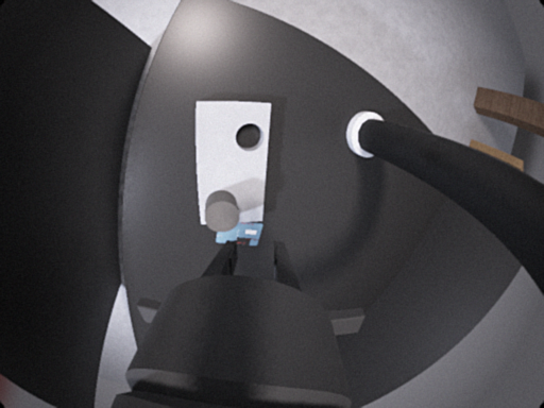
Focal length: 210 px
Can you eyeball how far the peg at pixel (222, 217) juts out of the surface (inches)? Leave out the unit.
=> 1.7
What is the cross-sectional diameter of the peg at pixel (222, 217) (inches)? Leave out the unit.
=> 2.1
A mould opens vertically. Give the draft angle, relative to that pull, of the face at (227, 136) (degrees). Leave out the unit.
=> 90
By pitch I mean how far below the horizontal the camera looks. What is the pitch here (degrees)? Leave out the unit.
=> 59
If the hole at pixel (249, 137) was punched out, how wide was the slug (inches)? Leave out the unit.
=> 1.7
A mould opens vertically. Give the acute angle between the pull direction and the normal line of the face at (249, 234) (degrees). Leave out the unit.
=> 0
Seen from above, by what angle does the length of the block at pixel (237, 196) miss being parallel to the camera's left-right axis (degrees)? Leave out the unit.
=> 85
